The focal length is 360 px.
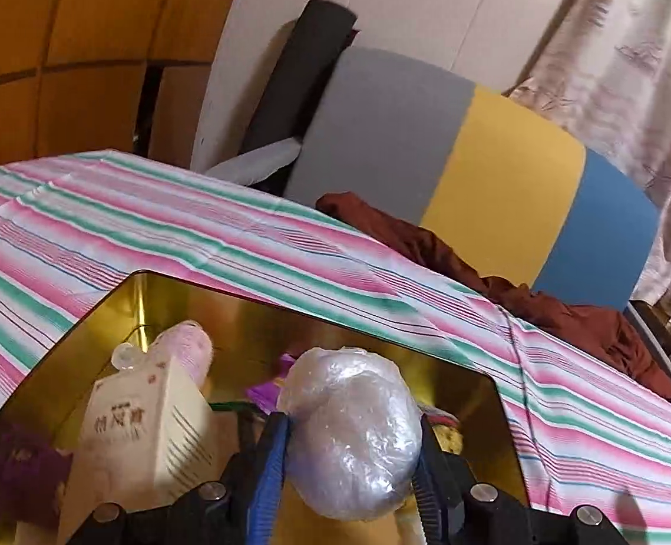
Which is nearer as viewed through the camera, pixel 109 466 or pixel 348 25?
pixel 109 466

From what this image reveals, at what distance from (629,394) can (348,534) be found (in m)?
0.550

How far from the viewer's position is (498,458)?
189 mm

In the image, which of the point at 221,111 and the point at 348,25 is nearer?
the point at 348,25

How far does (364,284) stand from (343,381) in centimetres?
27.5

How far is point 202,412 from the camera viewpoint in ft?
0.486

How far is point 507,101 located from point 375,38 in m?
0.471

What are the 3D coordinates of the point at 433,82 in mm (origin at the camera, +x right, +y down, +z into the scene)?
(262, -535, 877)

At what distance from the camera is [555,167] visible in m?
0.855

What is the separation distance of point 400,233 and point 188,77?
3.192 feet

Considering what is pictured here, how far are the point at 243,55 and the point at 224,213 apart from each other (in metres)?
1.022

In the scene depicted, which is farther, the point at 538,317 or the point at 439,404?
the point at 538,317

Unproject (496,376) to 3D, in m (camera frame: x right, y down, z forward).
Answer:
(0.161, 0.099, 0.322)

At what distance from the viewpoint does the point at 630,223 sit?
0.854m

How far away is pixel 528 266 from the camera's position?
0.927m

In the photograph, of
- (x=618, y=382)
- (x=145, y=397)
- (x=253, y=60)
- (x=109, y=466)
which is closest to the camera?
(x=109, y=466)

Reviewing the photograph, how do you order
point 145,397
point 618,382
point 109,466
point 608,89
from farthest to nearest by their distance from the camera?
point 608,89 > point 618,382 > point 145,397 > point 109,466

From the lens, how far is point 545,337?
0.443 meters

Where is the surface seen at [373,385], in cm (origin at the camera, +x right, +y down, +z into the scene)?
(1.1, 3.3, 10.3)

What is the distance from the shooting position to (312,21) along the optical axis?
92.0 cm

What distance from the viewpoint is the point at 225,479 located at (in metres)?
0.075

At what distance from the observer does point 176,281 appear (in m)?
0.235

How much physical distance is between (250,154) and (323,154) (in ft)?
0.821
